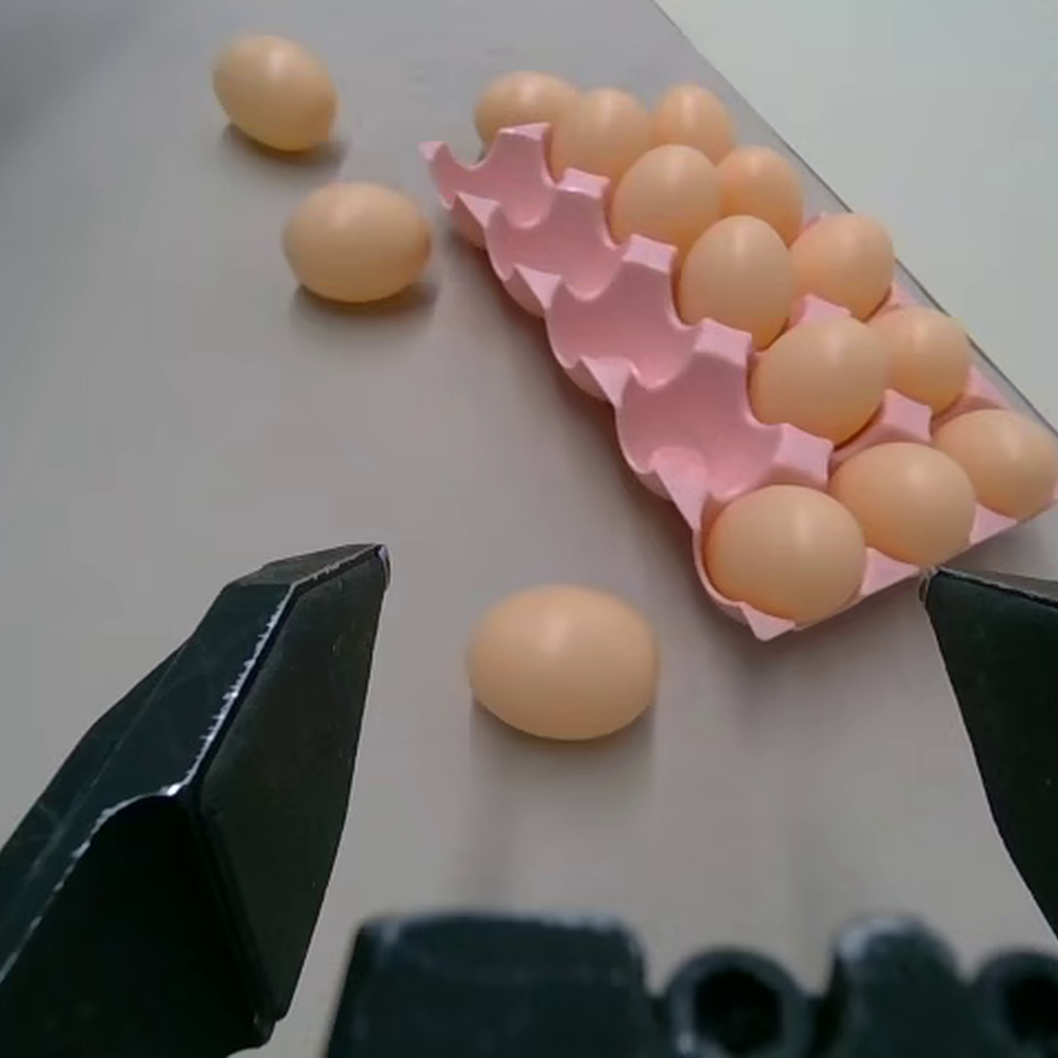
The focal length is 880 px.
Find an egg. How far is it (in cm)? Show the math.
Position in the image: (563, 655)
Edge pixels: (466, 663), (657, 663)
Size in the image = 657 − 466 = 191 px
Physical size ≈ 4.7 cm
Distance from the camera = focal length × physical size / size in the image = 880 × 4.7 / 191 = 21.7 cm
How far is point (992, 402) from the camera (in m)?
0.304
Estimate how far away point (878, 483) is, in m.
0.254
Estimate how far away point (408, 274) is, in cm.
29.6
